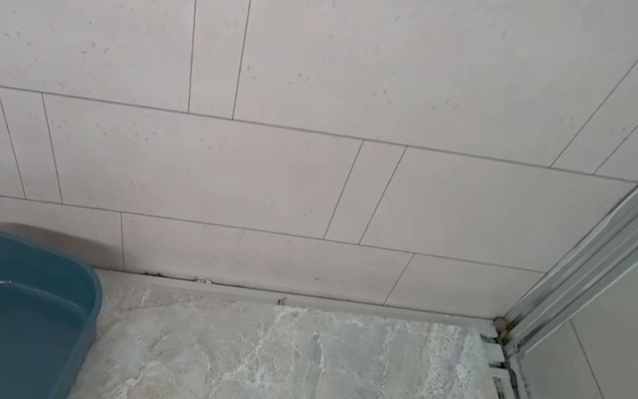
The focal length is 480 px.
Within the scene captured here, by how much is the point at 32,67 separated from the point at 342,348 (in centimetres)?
38.4

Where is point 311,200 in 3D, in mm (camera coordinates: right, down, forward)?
(-12, 4, 481)

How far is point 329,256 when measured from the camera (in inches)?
21.16

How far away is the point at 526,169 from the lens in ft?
1.551

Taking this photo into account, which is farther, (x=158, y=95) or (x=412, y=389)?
(x=412, y=389)

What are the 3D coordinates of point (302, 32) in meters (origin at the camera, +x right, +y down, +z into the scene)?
(-0.017, -0.108, 0.368)

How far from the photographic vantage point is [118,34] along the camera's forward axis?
352 millimetres

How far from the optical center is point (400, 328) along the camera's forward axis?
555mm

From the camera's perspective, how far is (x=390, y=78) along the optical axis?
0.401m

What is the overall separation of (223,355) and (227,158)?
0.185 metres

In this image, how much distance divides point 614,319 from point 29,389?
55.2 centimetres

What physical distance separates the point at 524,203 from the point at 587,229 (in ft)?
0.244

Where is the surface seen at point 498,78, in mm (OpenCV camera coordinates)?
(124, -79, 410)

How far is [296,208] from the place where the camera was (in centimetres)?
48.5

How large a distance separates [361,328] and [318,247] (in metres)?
0.097

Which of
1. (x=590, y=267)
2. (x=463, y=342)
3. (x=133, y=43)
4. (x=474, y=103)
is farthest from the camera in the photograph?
(x=463, y=342)

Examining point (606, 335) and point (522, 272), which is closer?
point (606, 335)

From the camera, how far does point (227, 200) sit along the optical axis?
0.472 m

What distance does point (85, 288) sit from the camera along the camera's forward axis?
42.7cm

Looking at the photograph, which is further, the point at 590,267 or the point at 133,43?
the point at 590,267

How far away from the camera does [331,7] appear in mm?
360

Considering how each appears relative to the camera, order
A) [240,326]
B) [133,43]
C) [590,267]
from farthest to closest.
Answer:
1. [590,267]
2. [240,326]
3. [133,43]

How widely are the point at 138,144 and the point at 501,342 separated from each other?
463 mm
